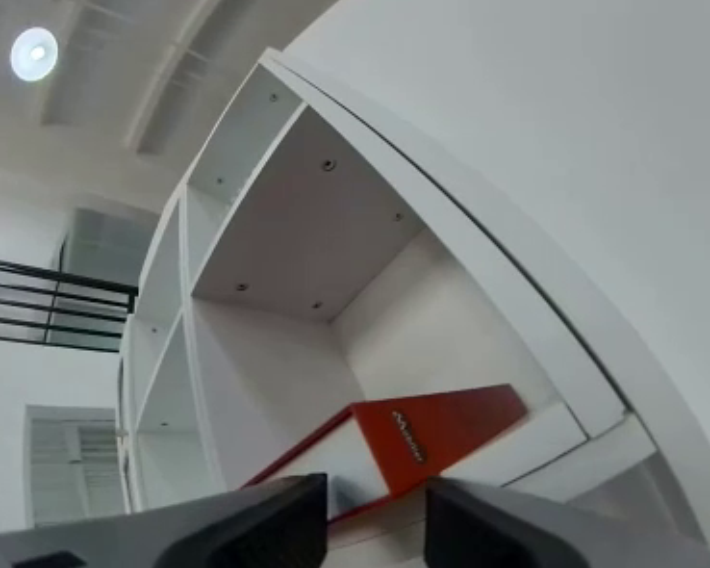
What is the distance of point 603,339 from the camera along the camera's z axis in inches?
2.92

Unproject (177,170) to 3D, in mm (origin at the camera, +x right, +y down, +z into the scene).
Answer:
(-2020, -1334, 3072)

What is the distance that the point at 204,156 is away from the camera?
50.3cm

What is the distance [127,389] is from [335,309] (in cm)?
52.9

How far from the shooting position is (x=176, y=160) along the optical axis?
3.133 meters

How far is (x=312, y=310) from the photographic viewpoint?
1.504 ft

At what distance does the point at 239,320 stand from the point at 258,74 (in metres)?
0.405

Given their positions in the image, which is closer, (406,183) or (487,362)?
(406,183)

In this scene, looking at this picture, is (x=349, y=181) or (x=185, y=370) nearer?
(x=349, y=181)

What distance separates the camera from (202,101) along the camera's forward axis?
2.924 metres

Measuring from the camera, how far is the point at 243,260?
34.0cm

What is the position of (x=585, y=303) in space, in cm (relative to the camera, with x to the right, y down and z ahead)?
(7.8, 0.4, 8.1)

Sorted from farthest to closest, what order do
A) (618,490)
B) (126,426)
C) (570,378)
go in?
(126,426) → (618,490) → (570,378)

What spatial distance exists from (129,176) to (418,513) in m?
3.861

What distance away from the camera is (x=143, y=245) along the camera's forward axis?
332.1 cm

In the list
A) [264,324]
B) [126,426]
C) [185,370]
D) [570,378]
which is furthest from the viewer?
[126,426]

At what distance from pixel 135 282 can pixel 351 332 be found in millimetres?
4358

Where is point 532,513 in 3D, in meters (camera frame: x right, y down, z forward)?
(0.049, 0.063, 0.058)

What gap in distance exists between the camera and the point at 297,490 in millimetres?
87

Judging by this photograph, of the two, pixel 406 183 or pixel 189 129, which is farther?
pixel 189 129

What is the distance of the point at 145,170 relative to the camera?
9.291ft

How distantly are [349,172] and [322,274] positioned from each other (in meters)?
0.151

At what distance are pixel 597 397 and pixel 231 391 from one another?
31.2 cm
